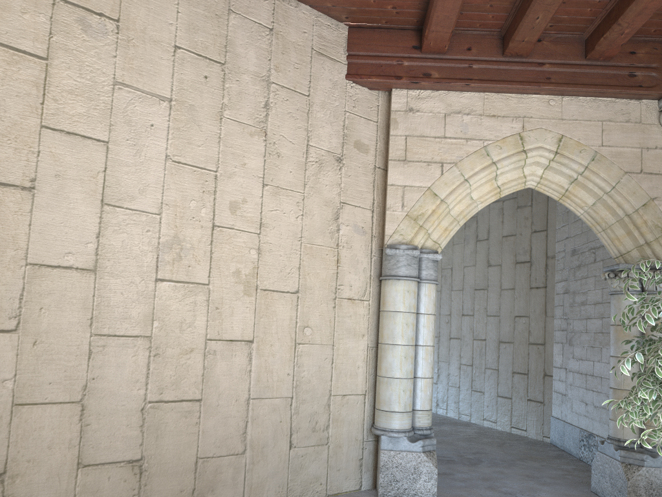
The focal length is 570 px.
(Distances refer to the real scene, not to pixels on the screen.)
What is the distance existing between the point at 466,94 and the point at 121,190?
258 centimetres

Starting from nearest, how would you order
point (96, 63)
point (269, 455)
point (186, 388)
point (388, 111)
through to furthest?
1. point (96, 63)
2. point (186, 388)
3. point (269, 455)
4. point (388, 111)

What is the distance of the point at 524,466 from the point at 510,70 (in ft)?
11.1

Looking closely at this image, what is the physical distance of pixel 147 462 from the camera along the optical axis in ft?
10.2

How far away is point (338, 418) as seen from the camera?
157 inches

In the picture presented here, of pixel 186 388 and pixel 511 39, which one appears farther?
pixel 511 39

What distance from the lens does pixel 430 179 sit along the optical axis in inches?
165

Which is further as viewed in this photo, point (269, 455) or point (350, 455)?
point (350, 455)

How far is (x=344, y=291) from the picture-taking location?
160 inches

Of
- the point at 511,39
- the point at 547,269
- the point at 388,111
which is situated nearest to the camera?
the point at 511,39

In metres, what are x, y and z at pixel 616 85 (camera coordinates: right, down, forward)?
(2.04, -1.35, 4.08)

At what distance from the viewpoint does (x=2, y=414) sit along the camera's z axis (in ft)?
8.76

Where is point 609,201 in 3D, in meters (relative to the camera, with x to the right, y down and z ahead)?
(2.04, -0.54, 4.20)

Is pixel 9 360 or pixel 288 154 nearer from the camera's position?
pixel 9 360

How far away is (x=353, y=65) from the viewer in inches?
163

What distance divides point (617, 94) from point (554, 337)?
124 inches

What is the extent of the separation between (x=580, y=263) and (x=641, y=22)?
9.19ft

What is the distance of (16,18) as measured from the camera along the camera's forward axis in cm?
276

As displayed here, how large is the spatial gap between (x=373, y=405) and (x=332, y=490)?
2.16ft

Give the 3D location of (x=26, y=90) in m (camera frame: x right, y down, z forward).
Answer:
(-1.48, -0.89, 2.78)

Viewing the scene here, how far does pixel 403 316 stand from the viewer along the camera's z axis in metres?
4.04

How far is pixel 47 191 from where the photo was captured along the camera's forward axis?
9.28 feet

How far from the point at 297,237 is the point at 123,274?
1.19 meters
